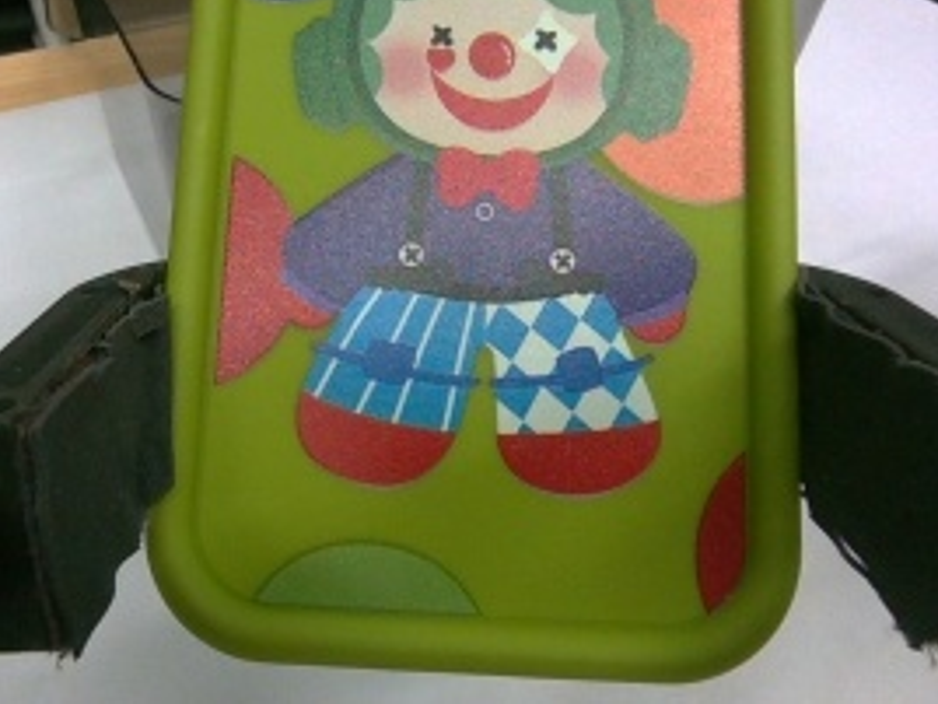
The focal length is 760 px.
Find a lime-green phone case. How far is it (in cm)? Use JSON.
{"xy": [484, 264], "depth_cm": 8.8}
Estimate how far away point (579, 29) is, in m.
0.09
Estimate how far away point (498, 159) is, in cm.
8.8
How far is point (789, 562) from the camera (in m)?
0.08
